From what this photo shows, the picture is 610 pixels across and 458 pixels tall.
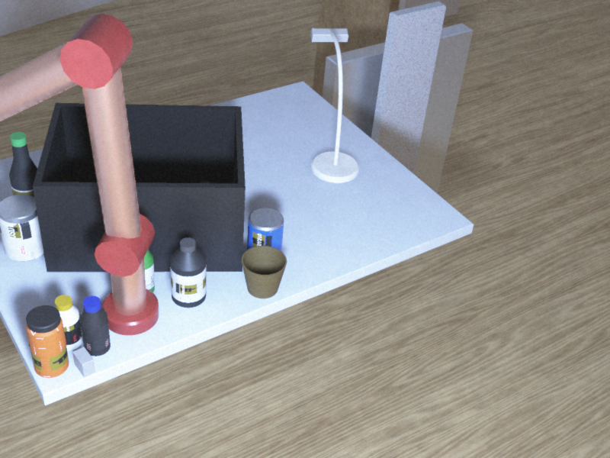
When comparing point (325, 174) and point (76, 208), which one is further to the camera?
point (325, 174)

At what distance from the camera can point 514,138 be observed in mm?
3819

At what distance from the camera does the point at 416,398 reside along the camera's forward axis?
102.62 inches

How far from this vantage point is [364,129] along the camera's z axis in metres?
2.838

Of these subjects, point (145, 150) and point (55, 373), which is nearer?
point (55, 373)

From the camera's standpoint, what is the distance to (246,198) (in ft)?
6.412

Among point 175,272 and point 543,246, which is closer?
point 175,272

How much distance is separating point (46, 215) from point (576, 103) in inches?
123.85

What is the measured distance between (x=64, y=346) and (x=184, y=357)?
3.936 feet

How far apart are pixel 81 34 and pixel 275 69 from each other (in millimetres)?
2972

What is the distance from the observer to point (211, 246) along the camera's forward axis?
1708 mm

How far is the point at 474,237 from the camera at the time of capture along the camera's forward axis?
10.634 feet

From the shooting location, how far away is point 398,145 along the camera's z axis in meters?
2.856

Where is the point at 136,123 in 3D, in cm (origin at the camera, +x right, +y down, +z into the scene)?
(-37.1, -23.2, 184.0)

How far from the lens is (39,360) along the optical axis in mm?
1470

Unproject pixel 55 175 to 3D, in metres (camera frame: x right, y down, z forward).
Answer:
(-0.517, -0.111, 1.732)

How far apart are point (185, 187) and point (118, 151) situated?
26.2 cm

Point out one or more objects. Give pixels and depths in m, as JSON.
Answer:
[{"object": "jar", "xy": [47, 341], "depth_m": 1.440}, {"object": "bottle", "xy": [69, 321], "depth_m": 1.514}]
